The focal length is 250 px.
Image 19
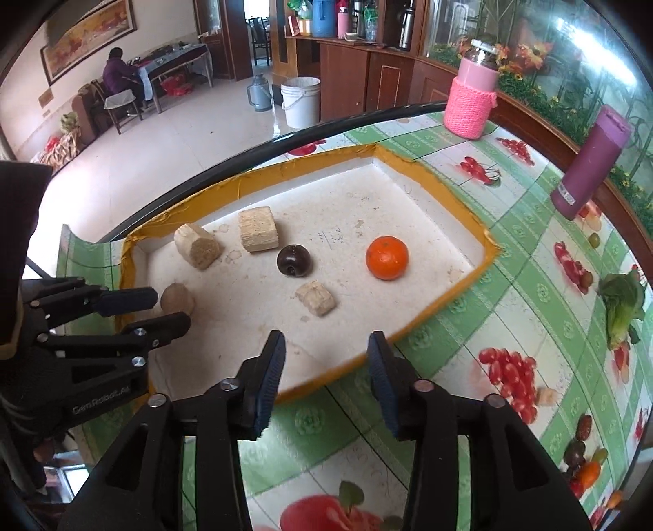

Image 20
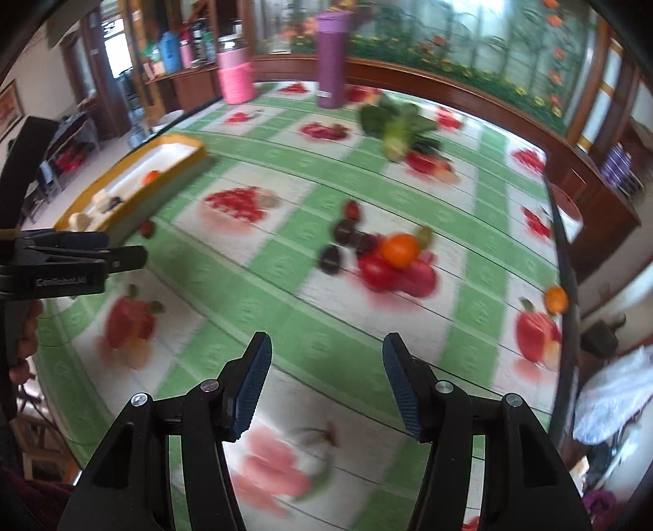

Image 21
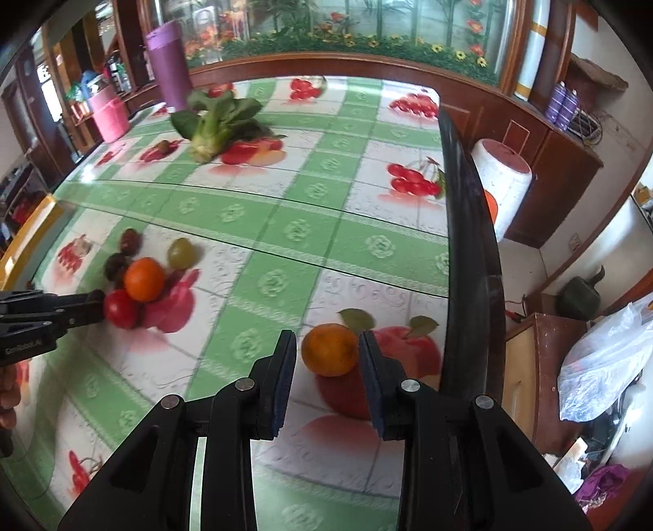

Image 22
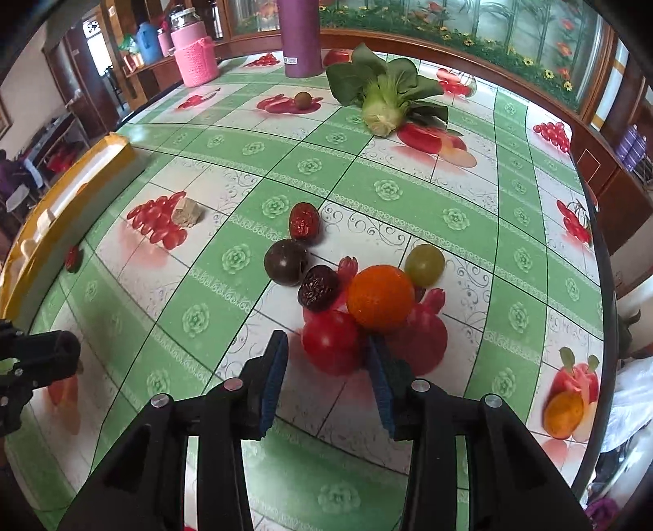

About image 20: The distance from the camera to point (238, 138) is 0.37 metres.
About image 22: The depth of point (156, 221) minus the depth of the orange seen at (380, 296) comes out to 0.07 metres.
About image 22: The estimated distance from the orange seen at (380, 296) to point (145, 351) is 0.15 metres.
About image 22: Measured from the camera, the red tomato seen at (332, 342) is 0.11 metres away.
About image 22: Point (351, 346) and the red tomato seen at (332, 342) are 0.01 metres apart.
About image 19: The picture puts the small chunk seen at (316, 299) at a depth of 0.17 metres.
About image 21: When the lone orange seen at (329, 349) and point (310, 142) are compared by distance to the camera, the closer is the lone orange seen at (329, 349).
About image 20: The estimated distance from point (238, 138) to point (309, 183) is 0.19 metres.
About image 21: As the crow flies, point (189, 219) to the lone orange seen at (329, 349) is 0.18 metres.
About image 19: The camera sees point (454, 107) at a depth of 0.31 metres.
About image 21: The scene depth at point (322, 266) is 0.18 metres.
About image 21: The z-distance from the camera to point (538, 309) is 0.93 metres.
